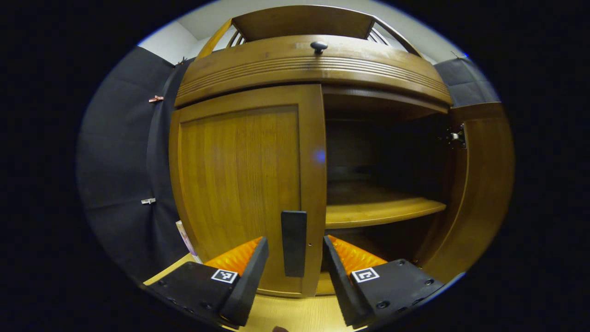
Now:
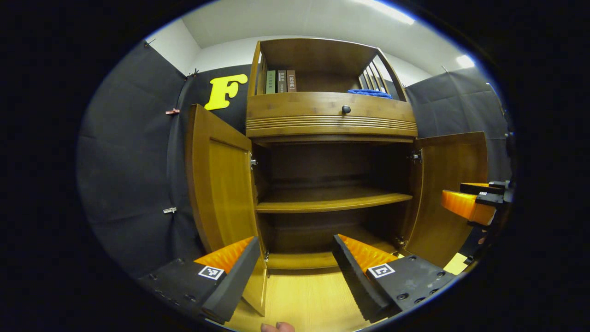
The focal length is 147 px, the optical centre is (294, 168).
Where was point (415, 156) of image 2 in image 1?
[455, 135]
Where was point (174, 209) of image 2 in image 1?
[153, 200]
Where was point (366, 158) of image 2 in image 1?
[375, 145]
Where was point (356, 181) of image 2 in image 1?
[359, 177]
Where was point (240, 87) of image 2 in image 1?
hidden
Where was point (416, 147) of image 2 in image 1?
[455, 121]
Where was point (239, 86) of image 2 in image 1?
hidden
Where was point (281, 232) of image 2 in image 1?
hidden
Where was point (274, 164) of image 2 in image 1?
hidden
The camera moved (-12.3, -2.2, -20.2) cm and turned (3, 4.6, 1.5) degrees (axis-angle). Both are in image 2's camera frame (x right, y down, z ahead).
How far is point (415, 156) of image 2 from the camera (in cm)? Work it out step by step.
In image 1: (455, 135)
Lens distortion: too large to triangulate
Depth ≈ 36.1 cm
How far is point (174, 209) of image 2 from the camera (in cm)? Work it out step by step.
In image 1: (153, 200)
Lens distortion: too large to triangulate
Depth ≈ 68.7 cm
